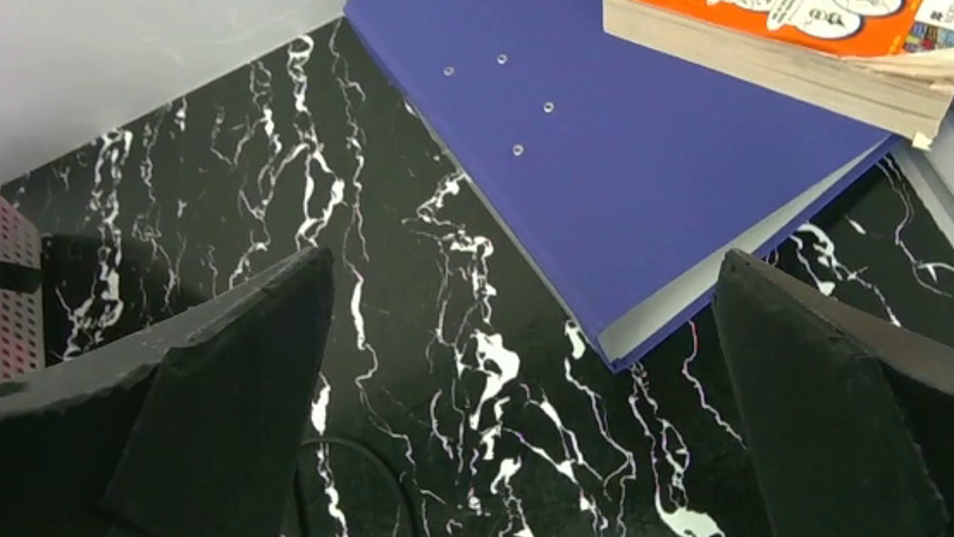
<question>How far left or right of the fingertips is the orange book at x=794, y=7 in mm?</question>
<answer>right: 157 mm</answer>
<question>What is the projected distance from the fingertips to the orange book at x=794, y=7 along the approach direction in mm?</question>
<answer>240 mm</answer>
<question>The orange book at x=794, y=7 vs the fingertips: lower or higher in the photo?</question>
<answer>higher</answer>
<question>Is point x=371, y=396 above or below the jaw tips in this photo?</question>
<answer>below</answer>
